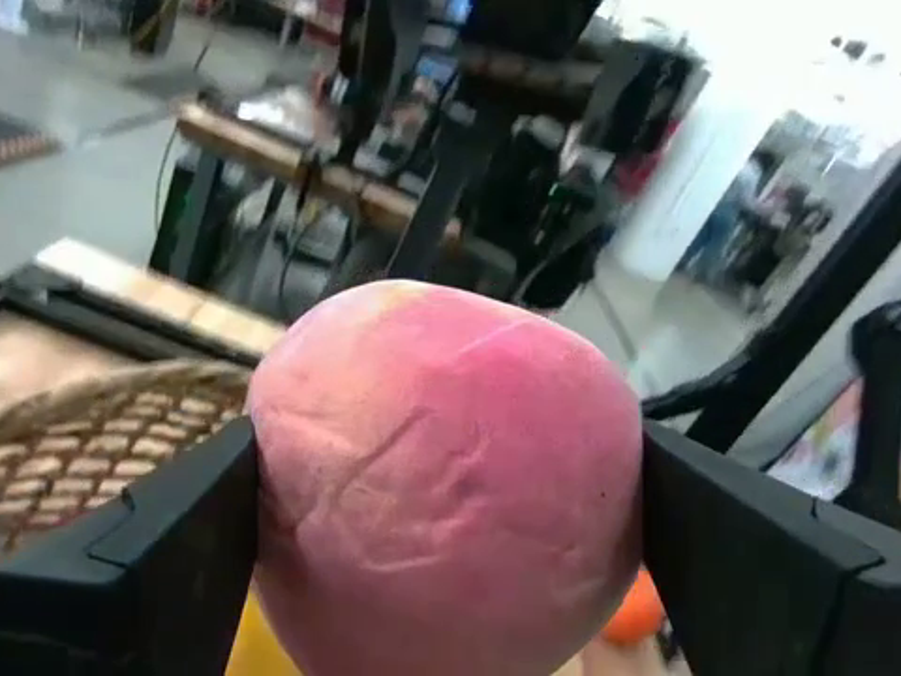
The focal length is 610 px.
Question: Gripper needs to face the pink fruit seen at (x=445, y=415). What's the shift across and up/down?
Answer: 0.1 in left and 0.6 in up to line up with the pink fruit seen at (x=445, y=415).

